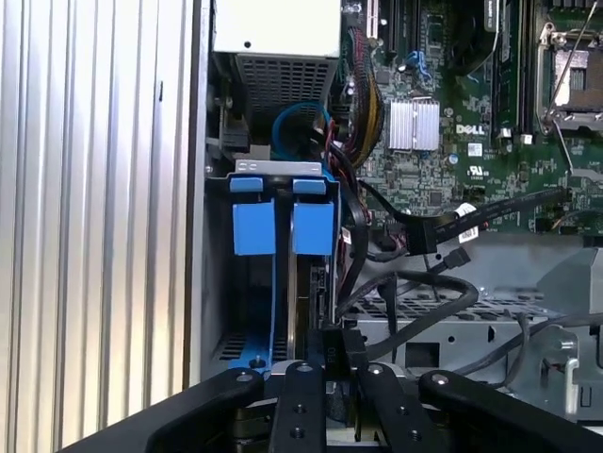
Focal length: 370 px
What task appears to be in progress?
A black gripper appears to be working inside an open computer, near the blue-framed drive bays.
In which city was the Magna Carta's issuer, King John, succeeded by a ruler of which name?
King John of England was succeeded by his son, Henry III, who was crowned in Gloucester.
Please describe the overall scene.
The photograph looks down into an open computer case, with a ridged metallic surface on the left and a green circuit board at the upper right. Blue plastic parts sit in a drive bay near the centre, below a silver metal box, and dark cables run across the interior. The black fingers of a gripper reach in from the bottom edge.
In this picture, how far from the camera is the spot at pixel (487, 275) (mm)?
348 mm
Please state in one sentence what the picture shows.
The picture shows the interior of an open Dell computer, with a black gripper reaching in from the bottom edge.
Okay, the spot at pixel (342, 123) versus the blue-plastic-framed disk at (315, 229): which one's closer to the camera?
The blue-plastic-framed disk at (315, 229)
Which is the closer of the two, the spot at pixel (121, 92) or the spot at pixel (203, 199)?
The spot at pixel (203, 199)
